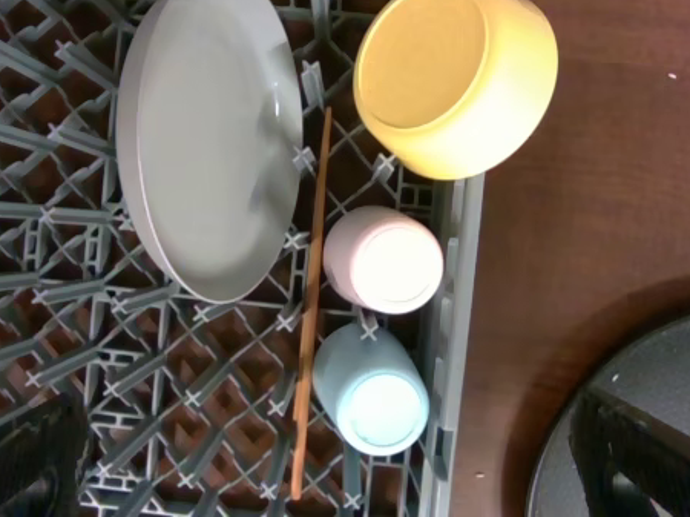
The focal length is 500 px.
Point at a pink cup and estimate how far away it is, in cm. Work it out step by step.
Location: (382, 253)
Opposite edges: (325, 241), (441, 277)
Span in pixels = √((441 - 325)² + (277 - 241)²) = 121 px
Actual span ≈ 7.8 cm
Depth = focal length × actual span / span in pixels = 500 × 7.8 / 121 = 32.2 cm
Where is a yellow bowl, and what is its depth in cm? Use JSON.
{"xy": [457, 59], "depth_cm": 25.7}
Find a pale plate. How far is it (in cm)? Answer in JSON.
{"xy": [207, 135], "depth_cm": 29.4}
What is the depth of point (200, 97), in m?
0.283
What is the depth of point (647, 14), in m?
0.391
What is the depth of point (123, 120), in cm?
20.9
